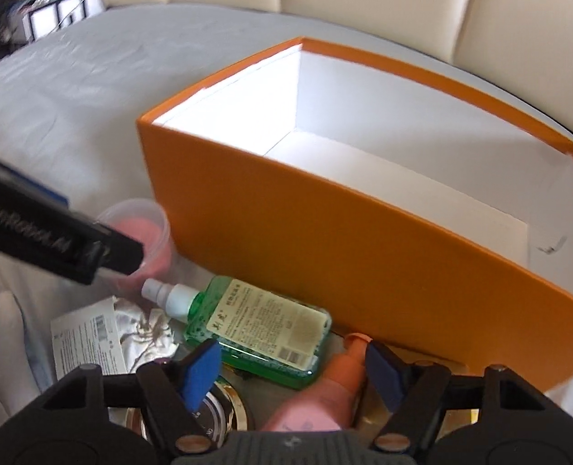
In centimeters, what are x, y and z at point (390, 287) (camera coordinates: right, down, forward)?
(5.3, 2.7, 16.7)

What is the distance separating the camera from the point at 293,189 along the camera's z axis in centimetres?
16.0

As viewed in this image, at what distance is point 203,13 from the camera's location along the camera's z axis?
787 millimetres

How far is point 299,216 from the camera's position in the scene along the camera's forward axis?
0.558 ft

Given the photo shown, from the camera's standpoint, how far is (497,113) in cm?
24.8

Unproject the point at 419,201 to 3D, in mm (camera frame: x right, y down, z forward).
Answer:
(120, -30, 291)

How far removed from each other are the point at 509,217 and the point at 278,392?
27.2 cm

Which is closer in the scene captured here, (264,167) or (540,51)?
(264,167)

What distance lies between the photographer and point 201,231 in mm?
226

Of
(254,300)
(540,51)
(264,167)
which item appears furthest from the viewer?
(540,51)

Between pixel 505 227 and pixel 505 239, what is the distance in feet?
0.060

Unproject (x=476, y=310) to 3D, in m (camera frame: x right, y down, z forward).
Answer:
(0.093, 0.037, 0.145)

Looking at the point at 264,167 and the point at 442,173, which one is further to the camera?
the point at 442,173

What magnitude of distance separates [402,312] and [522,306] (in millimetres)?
67

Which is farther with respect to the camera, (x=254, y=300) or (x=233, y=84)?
(x=233, y=84)

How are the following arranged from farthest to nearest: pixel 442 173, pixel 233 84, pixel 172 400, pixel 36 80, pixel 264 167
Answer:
pixel 36 80 → pixel 442 173 → pixel 233 84 → pixel 264 167 → pixel 172 400

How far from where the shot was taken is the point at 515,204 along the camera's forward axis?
0.910ft

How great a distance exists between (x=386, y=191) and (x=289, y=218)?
155 mm

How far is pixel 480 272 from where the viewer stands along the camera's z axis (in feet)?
0.430

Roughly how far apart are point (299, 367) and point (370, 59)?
0.267m

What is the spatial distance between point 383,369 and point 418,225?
0.208 feet

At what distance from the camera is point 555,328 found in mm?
122

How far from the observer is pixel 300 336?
18.2 centimetres
